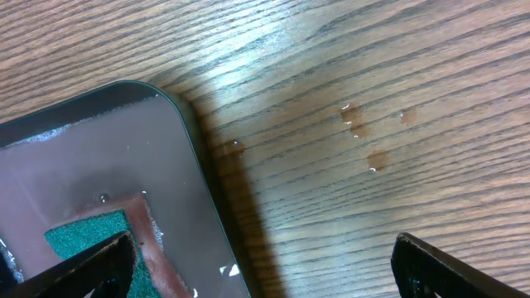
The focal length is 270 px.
Input: left or right of the gripper, the dark green scouring sponge?
Output: left
Input: Along the direction of approach, how far does the dark green scouring sponge lie ahead of the tips in cm?
Output: 5.4
